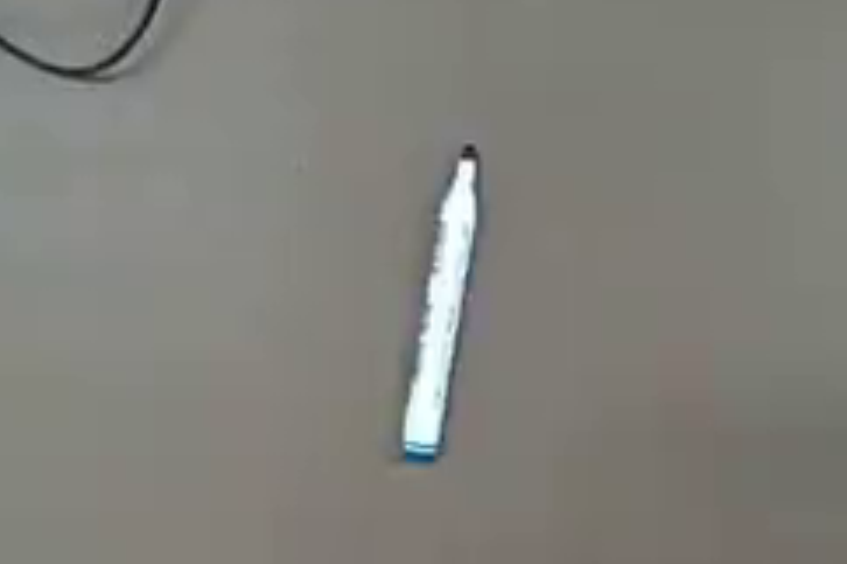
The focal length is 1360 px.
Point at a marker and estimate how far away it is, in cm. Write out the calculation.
Position in the image: (460, 208)
Opposite edges: (418, 461), (467, 150)
Span in the image = sqrt((467 - 418)^2 + (461 - 150)^2) = 315 px
True span: about 13.6 cm
Distance from the camera = focal length * true span / span in the image = 1360 * 13.6 / 315 = 58.7 cm
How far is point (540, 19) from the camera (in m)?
0.579
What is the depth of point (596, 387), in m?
0.602
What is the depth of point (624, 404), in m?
0.603
